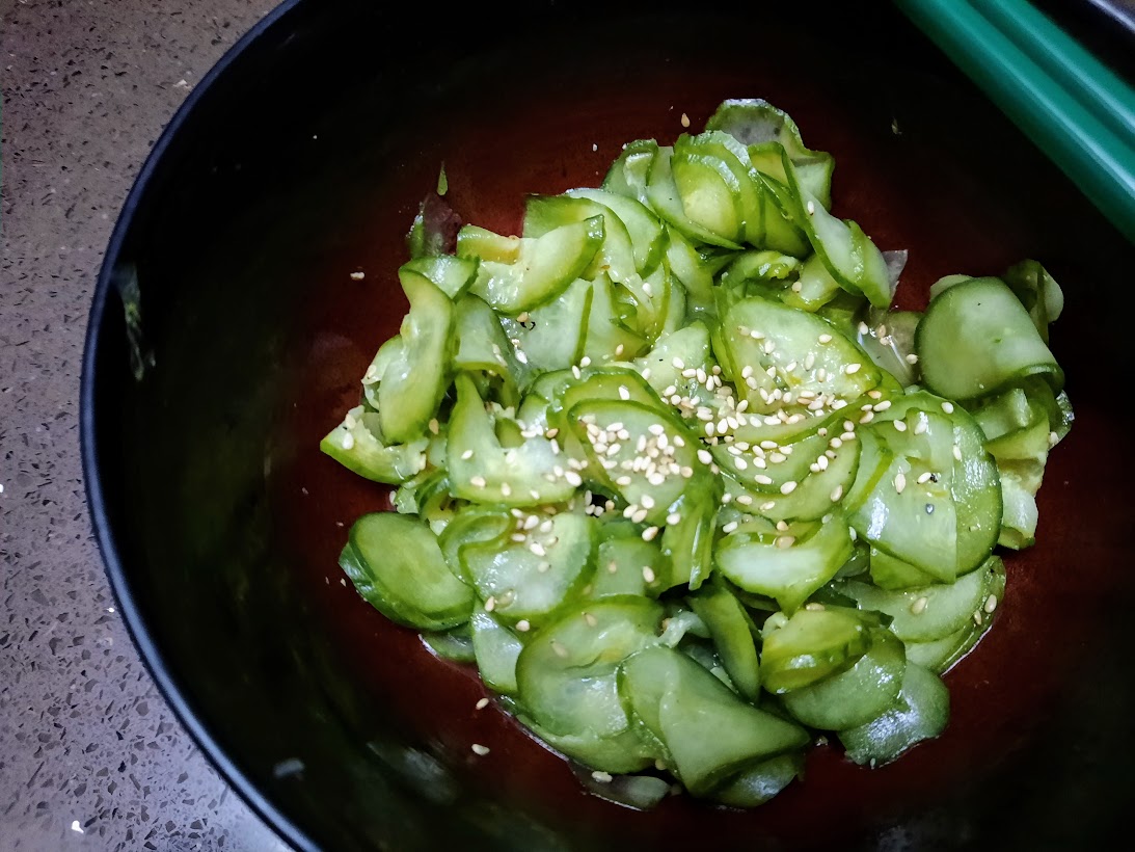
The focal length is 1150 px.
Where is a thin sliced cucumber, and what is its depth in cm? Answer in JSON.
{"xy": [984, 339], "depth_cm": 25.5}
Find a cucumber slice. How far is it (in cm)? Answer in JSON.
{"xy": [702, 719], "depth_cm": 22.6}
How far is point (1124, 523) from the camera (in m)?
0.248
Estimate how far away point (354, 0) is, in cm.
23.5
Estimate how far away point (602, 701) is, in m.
0.236
